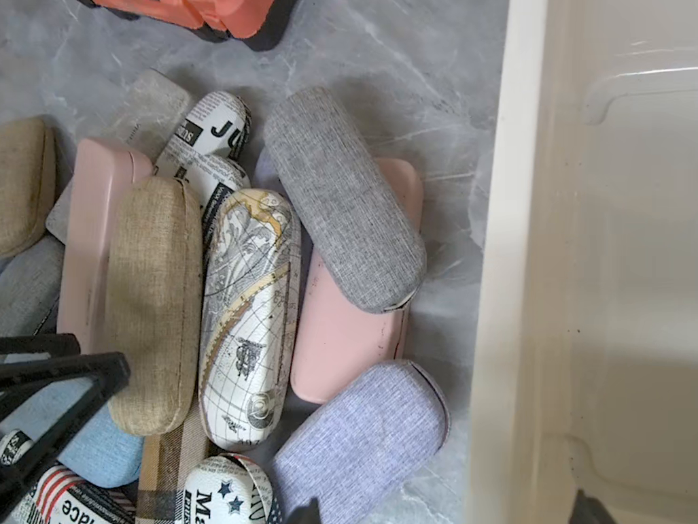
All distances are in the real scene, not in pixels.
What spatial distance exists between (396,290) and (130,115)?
0.305 m

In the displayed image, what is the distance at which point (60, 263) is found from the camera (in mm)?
441

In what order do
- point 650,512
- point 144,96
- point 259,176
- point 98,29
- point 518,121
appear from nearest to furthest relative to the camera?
1. point 518,121
2. point 650,512
3. point 259,176
4. point 144,96
5. point 98,29

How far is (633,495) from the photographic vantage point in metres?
0.236

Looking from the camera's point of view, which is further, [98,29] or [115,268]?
[98,29]

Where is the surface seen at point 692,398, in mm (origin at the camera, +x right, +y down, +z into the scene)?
(197, 73, 230)

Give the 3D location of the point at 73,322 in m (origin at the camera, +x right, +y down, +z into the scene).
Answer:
(-0.206, 0.045, 0.398)

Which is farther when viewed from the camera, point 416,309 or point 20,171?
point 20,171

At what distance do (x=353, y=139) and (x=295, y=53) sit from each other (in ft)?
0.537

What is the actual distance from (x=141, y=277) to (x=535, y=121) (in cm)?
26.9

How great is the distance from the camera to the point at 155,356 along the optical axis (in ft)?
1.042

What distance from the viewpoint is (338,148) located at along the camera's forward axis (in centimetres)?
30.2

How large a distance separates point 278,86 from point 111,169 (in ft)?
0.492

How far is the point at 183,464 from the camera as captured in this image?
1.092ft

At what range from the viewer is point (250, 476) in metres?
0.283

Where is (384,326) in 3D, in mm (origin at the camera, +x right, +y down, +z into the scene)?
(25, 39, 299)

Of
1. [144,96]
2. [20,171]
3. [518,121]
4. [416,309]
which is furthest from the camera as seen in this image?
[20,171]

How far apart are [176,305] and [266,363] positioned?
0.232 feet

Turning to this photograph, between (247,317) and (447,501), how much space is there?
168 mm

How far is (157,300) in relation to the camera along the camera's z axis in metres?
0.318

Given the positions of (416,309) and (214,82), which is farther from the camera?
(214,82)

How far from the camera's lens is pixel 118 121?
1.458ft

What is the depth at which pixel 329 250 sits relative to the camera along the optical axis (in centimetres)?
28.6
